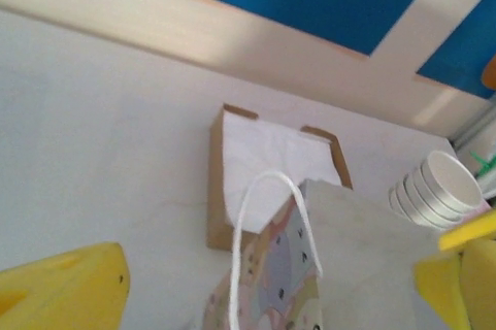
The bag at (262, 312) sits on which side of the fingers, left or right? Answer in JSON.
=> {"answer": "left"}
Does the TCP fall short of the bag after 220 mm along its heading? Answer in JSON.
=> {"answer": false}
